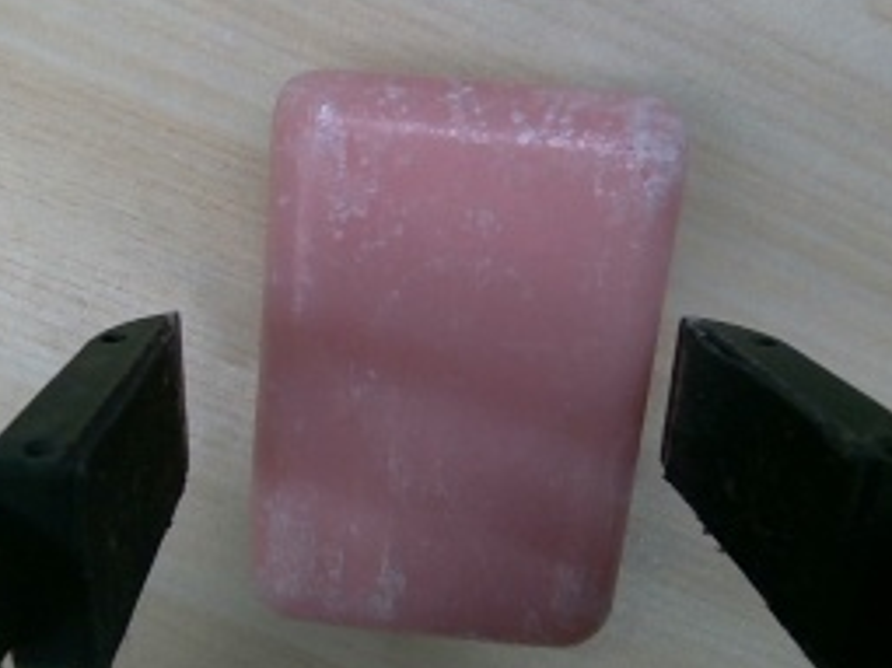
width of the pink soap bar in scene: 4 cm
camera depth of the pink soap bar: 8 cm
